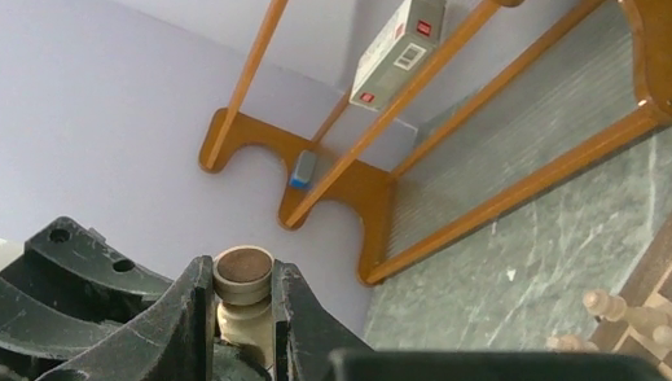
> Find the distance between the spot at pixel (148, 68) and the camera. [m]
0.820
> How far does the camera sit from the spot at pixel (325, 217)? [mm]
864
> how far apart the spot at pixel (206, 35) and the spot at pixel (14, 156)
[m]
0.330
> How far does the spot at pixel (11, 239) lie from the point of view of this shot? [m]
0.702
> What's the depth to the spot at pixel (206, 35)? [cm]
84.8
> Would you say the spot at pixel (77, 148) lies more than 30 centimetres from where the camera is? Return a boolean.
True
